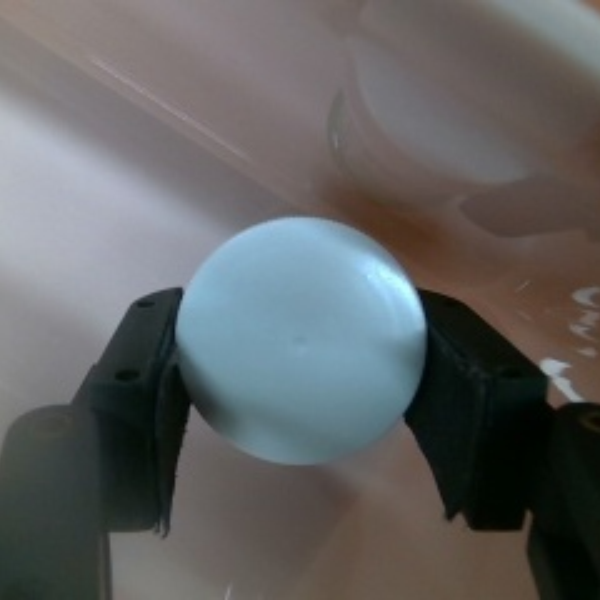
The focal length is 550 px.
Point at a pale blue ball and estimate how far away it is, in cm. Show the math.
Pixel: (298, 356)
Edges: (213, 254), (388, 429)
Size in the image = √((388 − 213)² + (429 − 254)²) = 247 px
Actual size ≈ 3.9 cm
Depth = focal length × actual size / size in the image = 550 × 3.9 / 247 = 8.7 cm
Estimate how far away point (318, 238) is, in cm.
8.6
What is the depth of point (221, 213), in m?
0.15
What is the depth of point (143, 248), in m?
0.16
